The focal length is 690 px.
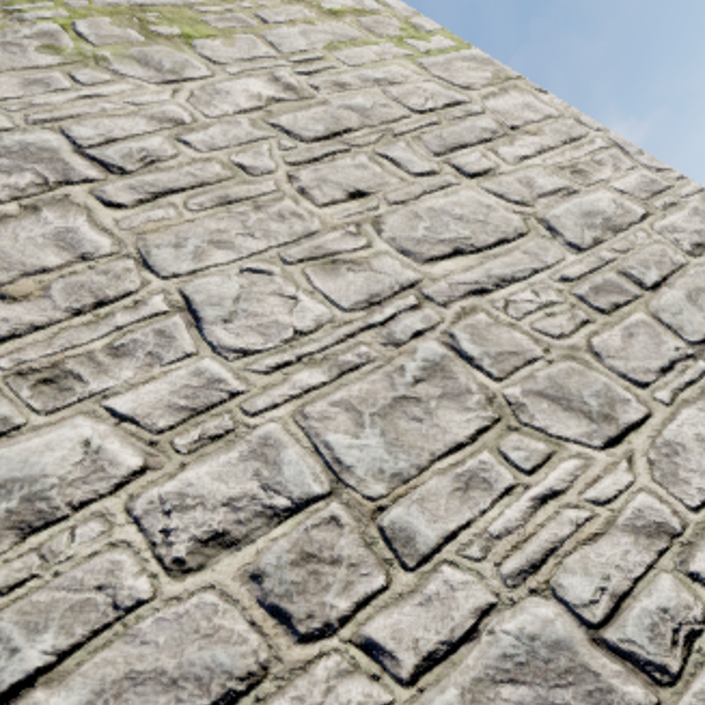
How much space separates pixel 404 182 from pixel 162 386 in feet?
6.95

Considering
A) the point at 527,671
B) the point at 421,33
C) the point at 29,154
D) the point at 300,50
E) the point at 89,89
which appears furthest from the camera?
the point at 421,33

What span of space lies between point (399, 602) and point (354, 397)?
978 millimetres

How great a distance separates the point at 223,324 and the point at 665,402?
6.78 feet

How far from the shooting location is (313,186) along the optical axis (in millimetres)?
4200

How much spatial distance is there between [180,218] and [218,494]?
1.74 m

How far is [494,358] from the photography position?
3.24 m

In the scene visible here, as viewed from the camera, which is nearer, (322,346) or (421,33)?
(322,346)

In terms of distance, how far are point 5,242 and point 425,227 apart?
6.56ft

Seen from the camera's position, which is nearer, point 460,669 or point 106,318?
point 460,669

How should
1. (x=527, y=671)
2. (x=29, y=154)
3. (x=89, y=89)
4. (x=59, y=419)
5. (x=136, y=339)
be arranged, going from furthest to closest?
1. (x=89, y=89)
2. (x=29, y=154)
3. (x=136, y=339)
4. (x=59, y=419)
5. (x=527, y=671)

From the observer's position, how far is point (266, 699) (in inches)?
78.5

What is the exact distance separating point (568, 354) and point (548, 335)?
0.16m

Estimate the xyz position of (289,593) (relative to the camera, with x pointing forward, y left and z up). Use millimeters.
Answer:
(2264, 205, -804)

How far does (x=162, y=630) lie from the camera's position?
2153 millimetres

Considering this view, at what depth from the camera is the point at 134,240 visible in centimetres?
364

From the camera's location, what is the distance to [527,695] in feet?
6.62

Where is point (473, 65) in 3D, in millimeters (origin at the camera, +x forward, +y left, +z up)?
(5845, -1005, 2222)

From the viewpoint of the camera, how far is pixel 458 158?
15.3 feet

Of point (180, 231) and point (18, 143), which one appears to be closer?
point (180, 231)

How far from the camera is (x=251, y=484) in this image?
2599mm

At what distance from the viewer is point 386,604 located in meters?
2.25

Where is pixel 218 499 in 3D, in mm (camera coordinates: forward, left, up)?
(2539, 464, -535)
